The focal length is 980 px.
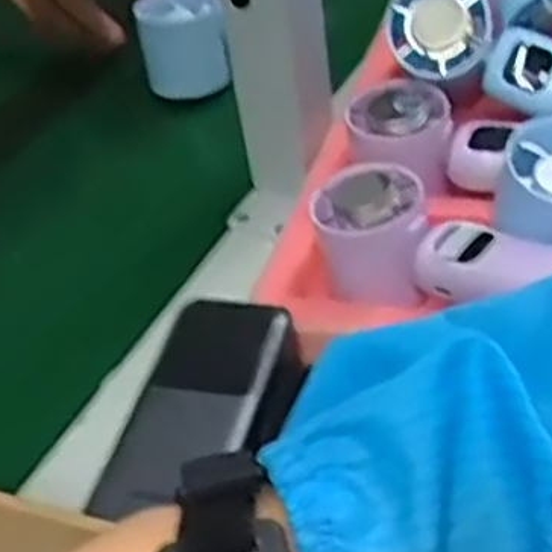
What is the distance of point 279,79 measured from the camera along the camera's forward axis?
1.658ft

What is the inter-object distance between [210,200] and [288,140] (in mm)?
209

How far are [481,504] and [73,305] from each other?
0.566 metres

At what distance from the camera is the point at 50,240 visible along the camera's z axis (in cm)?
77.7

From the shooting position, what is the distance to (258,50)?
0.499 metres

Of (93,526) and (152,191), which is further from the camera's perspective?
(152,191)

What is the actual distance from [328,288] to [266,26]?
13.2 cm

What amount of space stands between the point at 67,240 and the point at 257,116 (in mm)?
295

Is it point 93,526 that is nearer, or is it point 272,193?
point 93,526

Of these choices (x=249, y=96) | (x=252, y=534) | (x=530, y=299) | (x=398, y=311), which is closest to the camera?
(x=252, y=534)

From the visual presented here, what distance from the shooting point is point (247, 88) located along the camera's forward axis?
51.9 cm

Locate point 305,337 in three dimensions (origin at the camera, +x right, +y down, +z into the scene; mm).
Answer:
(14, 29, 457)

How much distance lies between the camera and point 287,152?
53.2 centimetres

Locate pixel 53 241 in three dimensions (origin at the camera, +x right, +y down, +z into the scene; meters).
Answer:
(-0.171, -0.026, 0.777)

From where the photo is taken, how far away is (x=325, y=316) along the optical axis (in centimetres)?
45.5

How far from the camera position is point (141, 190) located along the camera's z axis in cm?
74.4

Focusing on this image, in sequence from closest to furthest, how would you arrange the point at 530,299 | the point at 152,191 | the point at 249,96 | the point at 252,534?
the point at 252,534
the point at 530,299
the point at 249,96
the point at 152,191

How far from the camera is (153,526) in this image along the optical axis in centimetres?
26.9

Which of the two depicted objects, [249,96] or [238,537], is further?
[249,96]

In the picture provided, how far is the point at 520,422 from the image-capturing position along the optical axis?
0.804 ft

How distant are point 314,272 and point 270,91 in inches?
3.96

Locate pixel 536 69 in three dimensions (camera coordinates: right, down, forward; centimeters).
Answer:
(13.5, -10.7, 50.3)

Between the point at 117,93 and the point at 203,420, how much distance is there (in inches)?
14.64
